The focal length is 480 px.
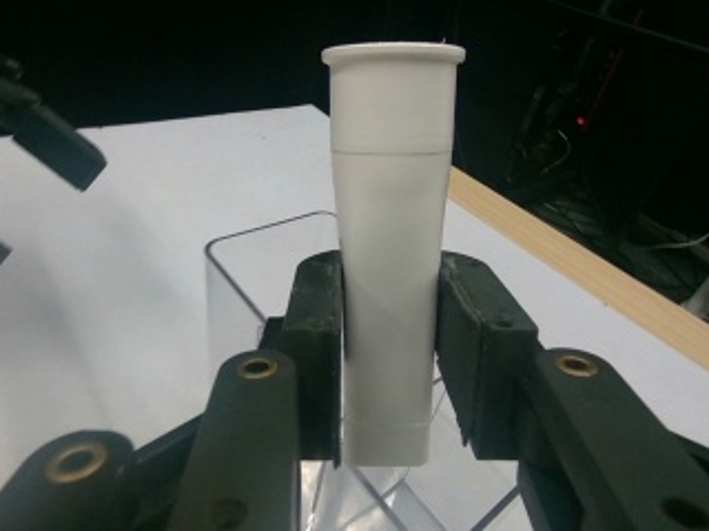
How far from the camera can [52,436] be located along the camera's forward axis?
214 millimetres

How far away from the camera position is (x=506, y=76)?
1.44 meters

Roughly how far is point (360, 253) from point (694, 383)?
1.056 ft

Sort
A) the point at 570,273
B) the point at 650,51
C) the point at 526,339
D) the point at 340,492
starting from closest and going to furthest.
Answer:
the point at 526,339
the point at 340,492
the point at 570,273
the point at 650,51

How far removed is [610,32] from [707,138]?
0.65 m

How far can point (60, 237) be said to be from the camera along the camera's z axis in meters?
0.32

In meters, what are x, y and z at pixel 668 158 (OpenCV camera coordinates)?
(0.869, -0.298, 1.338)

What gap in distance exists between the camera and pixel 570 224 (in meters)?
1.63

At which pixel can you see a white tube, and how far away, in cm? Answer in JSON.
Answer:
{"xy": [388, 233], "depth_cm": 8.9}

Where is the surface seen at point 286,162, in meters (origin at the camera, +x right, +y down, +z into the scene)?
(-0.066, -0.100, 0.469)

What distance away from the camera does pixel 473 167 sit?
1632mm

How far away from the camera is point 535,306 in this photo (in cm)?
35.3

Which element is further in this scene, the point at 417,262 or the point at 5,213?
the point at 5,213

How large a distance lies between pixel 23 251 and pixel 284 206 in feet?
0.62

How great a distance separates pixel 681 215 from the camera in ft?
5.29

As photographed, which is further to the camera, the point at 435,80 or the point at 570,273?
the point at 570,273

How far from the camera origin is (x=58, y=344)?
0.26 meters

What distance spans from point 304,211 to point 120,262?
15.0 cm
